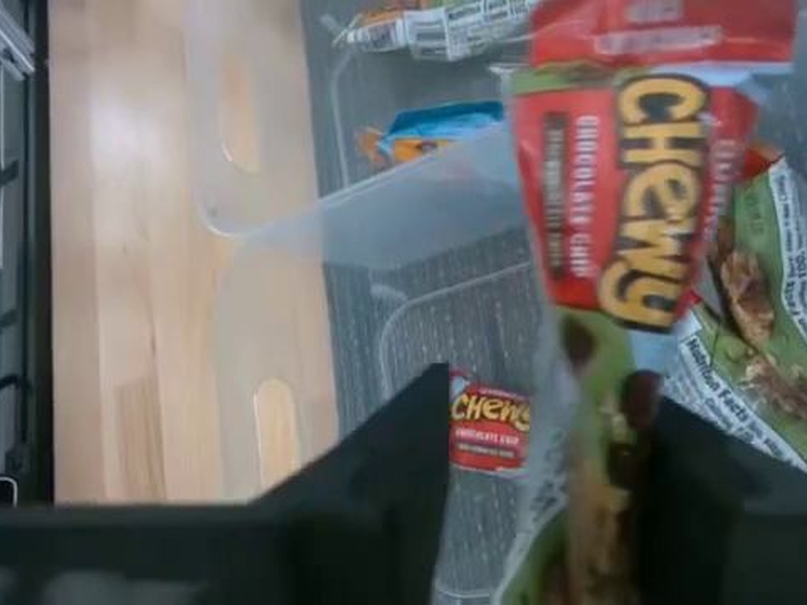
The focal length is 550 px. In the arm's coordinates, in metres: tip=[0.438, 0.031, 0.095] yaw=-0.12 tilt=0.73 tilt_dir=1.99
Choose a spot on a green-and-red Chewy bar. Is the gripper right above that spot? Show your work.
Green-and-red Chewy bar: at (612, 252)
Where the gripper would land: (615, 413)
Offset right in the image ≈ 0.024 m
Offset up in the image ≈ 0.015 m
Image right, in the arm's axes = (cos(yaw), sin(yaw)) = (cos(-0.12), sin(-0.12)) = (0.993, -0.120)
Image up, in the arm's axes = (-sin(yaw), cos(yaw)) = (0.120, 0.993)
Move = offset right × image right + offset up × image up = 0.024 × (0.993, -0.120) + 0.015 × (0.120, 0.993) = (0.026, 0.012) m
Target = tip + move = (0.438, 0.031) + (0.026, 0.012) = (0.464, 0.043) m
Length of the move = √(0.026² + 0.012²) = 0.029 m
Lined up (within 0.02 m)? 0.029 ≥ 0.02, so no
